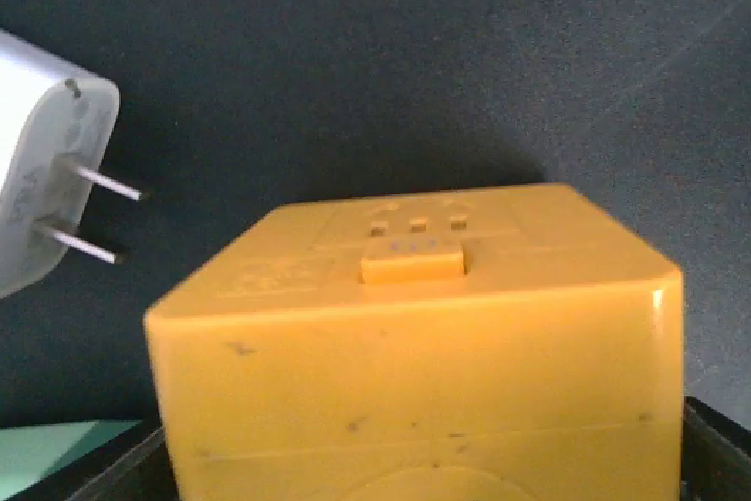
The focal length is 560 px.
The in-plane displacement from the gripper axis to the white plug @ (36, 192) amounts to 0.068 m left and 0.037 m up.
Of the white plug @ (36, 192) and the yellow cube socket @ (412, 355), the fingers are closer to the yellow cube socket.
